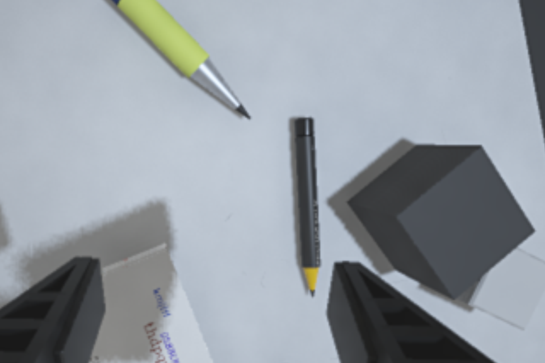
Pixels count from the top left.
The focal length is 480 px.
How far off is the cube @ (441, 215) from whoever took this picture (centimeters)? Leave out the unit.
Answer: 20.1
Checking alignment with the pen @ (307, 198): does the arm go left or right?
Answer: right
What vertical correction in the tool frame aligns the tool tip with the marker @ (169, 36) (centimeters)? Leave out the unit. Count down as positive.
Answer: -4.7
alignment move for the block @ (511, 288) (centimeters)? Leave out the unit. Use signs: + is right and down.
Answer: [14.0, 6.2]
How far across, left or right, is the marker @ (169, 36) from the jaws (centimeters)? Leave out the unit. Use signs: + is right.
Answer: -2.2
The cube @ (441, 215) - right of the hand or not? Answer yes or no.
Answer: yes
